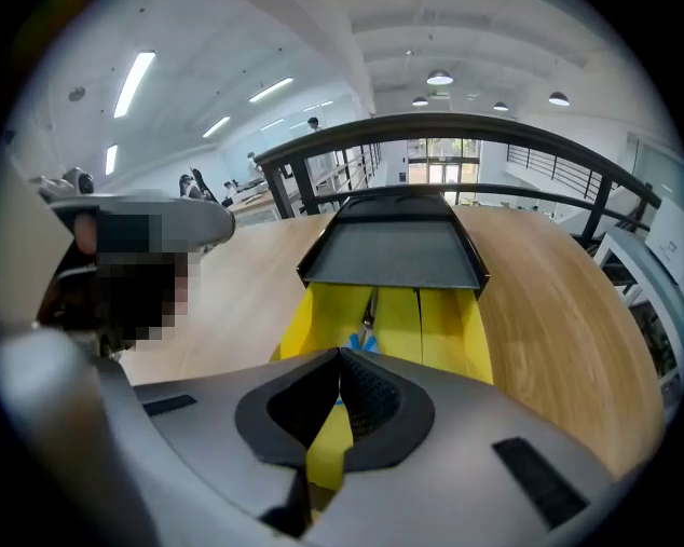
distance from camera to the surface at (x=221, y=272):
37.6 centimetres
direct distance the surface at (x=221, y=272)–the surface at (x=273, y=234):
18.9 centimetres
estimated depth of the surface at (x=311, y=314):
20.1 centimetres
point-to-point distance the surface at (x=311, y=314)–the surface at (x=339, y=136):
52.2 centimetres
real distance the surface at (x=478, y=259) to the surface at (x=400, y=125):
46.6 centimetres
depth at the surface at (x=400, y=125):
35.3 centimetres
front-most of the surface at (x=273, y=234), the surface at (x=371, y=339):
the surface at (x=371, y=339)
